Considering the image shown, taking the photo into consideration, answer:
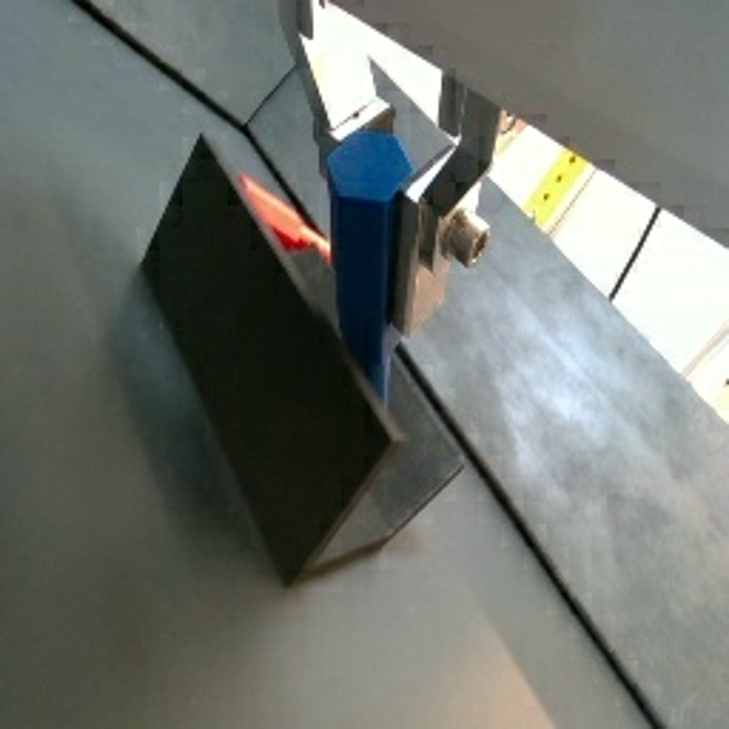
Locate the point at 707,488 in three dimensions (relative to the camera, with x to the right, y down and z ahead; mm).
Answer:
(269, 69, 337)

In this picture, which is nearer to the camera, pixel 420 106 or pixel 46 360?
pixel 46 360

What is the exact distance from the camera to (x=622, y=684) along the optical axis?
0.277 metres

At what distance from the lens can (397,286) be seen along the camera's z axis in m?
0.129

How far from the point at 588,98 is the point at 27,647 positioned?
117mm

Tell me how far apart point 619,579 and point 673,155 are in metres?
0.305

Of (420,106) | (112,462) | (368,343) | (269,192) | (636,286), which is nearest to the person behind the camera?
(112,462)

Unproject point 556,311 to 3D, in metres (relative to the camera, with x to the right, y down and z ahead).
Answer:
(0.184, -0.038, 0.406)

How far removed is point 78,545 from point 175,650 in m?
0.027

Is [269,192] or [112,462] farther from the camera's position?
[269,192]

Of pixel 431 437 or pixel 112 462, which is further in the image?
pixel 431 437

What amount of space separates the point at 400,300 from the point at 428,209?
0.023 m

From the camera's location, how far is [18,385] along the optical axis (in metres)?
0.110

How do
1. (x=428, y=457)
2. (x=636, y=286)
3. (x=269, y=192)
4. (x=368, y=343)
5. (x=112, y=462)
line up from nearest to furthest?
(x=112, y=462) → (x=368, y=343) → (x=428, y=457) → (x=269, y=192) → (x=636, y=286)

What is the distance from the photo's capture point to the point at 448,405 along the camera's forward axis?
14.01 inches

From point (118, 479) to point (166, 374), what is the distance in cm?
4.4

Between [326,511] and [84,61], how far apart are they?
0.964 feet

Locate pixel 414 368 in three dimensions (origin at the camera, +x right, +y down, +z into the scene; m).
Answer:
(0.049, 0.001, 0.372)

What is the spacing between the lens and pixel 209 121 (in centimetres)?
43.2

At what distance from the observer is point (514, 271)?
16.72 inches

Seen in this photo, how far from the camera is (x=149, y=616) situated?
0.321 feet

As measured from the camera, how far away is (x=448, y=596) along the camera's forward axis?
194 mm

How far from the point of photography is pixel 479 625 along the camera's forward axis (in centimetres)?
19.8
